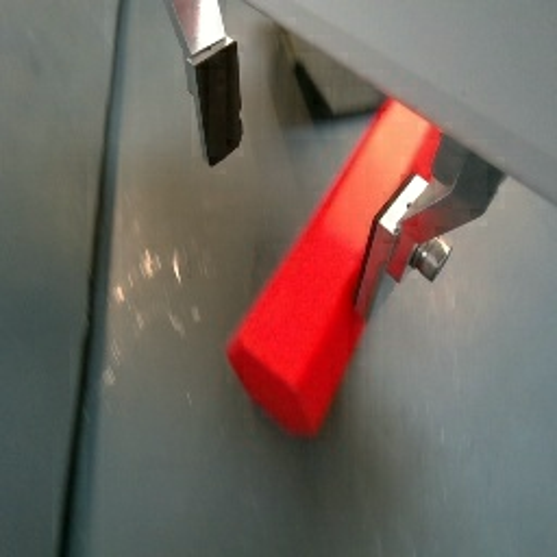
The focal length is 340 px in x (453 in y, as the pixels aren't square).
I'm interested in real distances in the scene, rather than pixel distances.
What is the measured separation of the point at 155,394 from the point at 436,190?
0.401 feet

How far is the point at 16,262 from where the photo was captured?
0.14 meters

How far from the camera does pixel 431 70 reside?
0.06 metres

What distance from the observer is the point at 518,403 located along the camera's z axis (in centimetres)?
14.2

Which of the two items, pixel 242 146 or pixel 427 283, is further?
pixel 242 146

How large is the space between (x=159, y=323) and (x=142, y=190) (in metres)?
0.07

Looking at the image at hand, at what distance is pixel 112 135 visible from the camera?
0.748 feet

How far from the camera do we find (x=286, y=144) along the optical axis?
0.724ft

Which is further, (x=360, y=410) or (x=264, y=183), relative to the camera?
(x=264, y=183)

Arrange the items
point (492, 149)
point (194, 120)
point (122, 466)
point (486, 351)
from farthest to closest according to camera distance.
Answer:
point (194, 120) > point (486, 351) > point (122, 466) > point (492, 149)

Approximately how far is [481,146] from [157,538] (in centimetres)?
13.3

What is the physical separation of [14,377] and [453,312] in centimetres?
18.6

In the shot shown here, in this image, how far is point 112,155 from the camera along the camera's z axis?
218mm

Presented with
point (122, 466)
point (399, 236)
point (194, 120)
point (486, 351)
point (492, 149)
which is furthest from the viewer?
point (194, 120)

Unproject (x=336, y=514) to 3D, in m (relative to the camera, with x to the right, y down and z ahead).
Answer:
(0.023, 0.065, 0.124)

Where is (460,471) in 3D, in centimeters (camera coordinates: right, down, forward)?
(7.3, 5.6, 13.0)

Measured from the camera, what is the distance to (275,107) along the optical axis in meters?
0.24

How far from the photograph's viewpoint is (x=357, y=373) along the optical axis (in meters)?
0.15

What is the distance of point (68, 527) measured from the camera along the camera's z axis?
12.3cm

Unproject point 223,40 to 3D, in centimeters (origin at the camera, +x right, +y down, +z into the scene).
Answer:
(-2.0, -7.1, 13.4)

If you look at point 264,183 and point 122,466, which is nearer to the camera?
point 122,466

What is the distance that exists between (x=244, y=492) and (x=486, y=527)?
8.8cm

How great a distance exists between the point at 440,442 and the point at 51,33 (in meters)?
0.28
